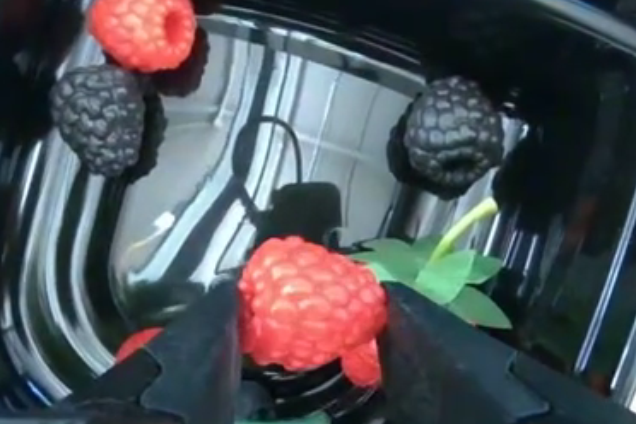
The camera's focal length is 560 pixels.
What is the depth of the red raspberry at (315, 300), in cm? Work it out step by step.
Actual span ≈ 2.2 cm
Endpoints: (301, 370), (327, 248)
Apparent span = √((327 − 301)² + (370 − 248)²) = 125 px
Depth = focal length × actual span ÷ apparent span = 560 × 2.2 ÷ 125 = 9.9 cm
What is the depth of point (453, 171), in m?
0.132
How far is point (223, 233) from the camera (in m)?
0.146
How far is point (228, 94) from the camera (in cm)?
14.9
